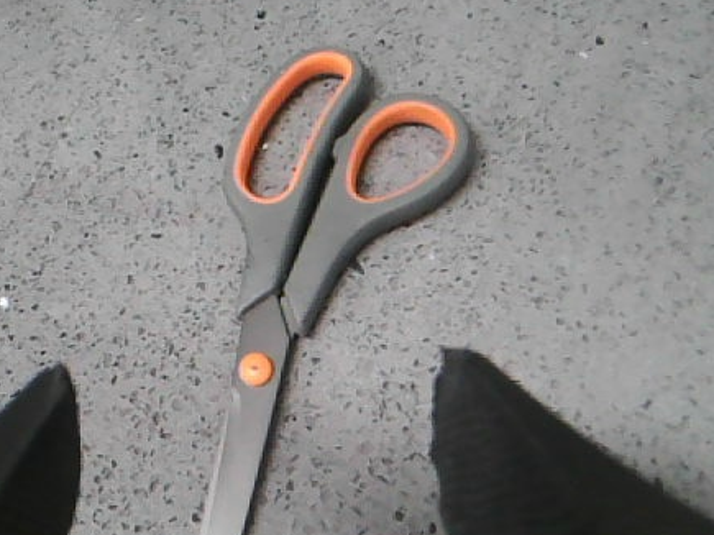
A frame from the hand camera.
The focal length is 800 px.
Moving forward 5 cm along where it's aimed, does the hand stay short of the grey-and-orange scissors at (x=306, y=250)? (Y/N) Answer: Y
In the left-right direction, how far is the grey-and-orange scissors at (x=306, y=250) from the fingers? Answer: 1.5 cm to the right
